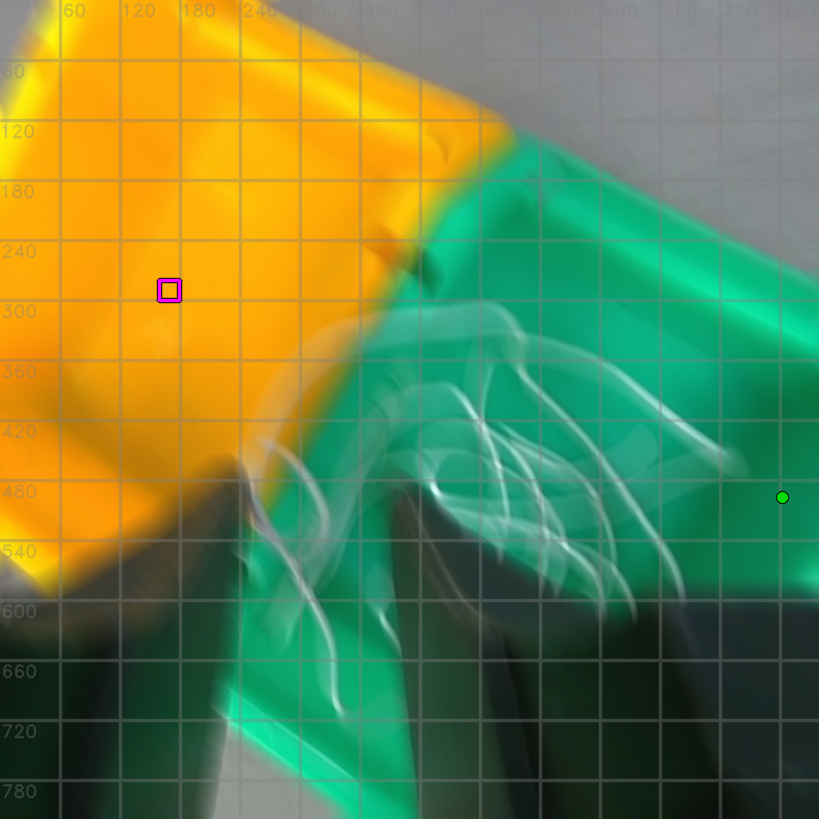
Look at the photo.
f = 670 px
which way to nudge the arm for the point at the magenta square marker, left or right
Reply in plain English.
left
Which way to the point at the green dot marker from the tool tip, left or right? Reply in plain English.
That's right.
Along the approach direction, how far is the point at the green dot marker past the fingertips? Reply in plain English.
Roughly 0.3 inches ahead of the tips.
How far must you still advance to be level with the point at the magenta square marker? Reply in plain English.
4.4 inches along the approach axis.
